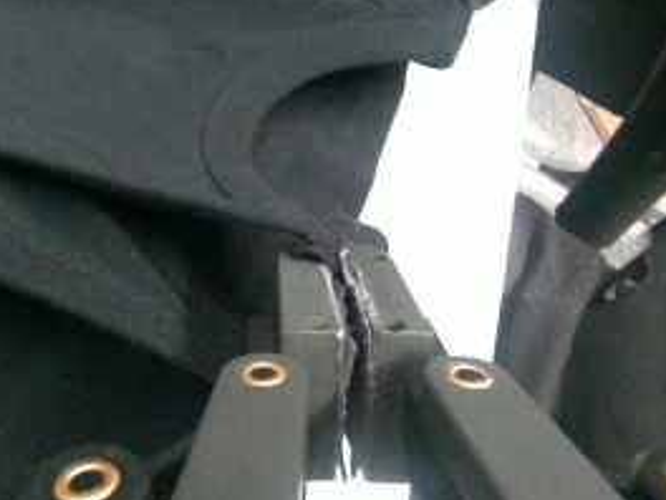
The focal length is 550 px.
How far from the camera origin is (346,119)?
217mm

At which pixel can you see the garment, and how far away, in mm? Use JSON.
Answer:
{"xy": [61, 102], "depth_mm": 170}

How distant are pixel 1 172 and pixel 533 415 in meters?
0.15

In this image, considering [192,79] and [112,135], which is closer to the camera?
[112,135]

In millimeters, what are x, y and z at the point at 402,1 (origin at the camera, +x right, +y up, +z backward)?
(28, 101, -225)

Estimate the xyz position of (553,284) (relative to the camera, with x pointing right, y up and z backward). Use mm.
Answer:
(124, -19, -323)

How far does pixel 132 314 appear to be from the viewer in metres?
0.13

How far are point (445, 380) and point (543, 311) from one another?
0.25 metres

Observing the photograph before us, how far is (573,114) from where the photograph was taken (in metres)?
1.56

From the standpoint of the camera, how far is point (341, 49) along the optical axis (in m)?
0.21

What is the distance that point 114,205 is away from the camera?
159 millimetres

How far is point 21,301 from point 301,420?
0.335ft

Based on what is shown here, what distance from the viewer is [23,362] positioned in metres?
0.12

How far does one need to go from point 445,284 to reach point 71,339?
0.419ft

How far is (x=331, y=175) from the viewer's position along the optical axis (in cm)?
20.3

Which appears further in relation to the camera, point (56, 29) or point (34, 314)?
point (56, 29)

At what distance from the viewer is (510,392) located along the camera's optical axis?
0.237ft

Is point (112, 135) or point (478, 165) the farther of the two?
point (478, 165)
